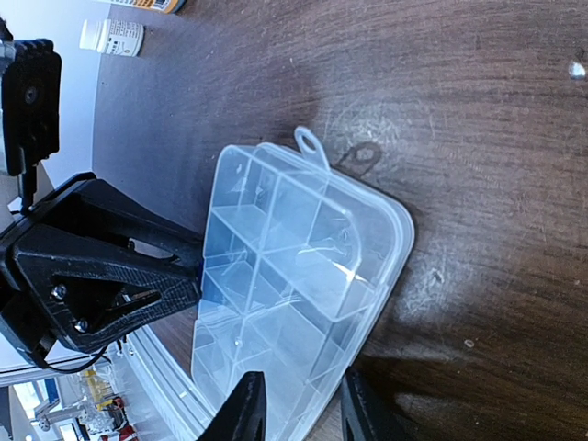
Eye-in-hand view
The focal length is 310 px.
### Is the camera more than 8 cm away from the spot at 150,320?
Yes.

### How far away from the viewer does the spot at 477,194 sit?
~6.3 cm.

### Give me the range from the camera to the spot at 206,107.
~14.7 cm.

### Estimate the camera's range to the spot at 339,317.
~9.0 cm.

